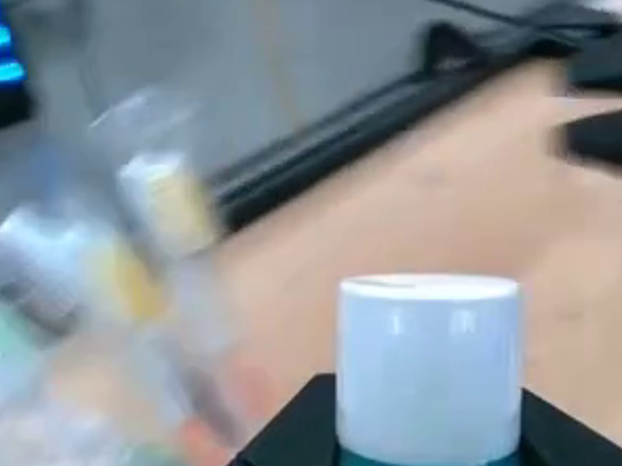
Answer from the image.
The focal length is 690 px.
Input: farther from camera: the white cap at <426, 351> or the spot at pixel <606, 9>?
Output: spot at pixel <606, 9>
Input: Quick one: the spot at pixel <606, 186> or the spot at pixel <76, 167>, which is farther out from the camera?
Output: spot at pixel <76, 167>
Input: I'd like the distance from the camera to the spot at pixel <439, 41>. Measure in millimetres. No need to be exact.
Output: 596
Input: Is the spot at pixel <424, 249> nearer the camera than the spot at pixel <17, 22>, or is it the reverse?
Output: spot at pixel <424, 249>
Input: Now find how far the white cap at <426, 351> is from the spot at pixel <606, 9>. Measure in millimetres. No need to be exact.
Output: 686
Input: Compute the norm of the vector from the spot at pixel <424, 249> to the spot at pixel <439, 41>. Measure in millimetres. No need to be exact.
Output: 247
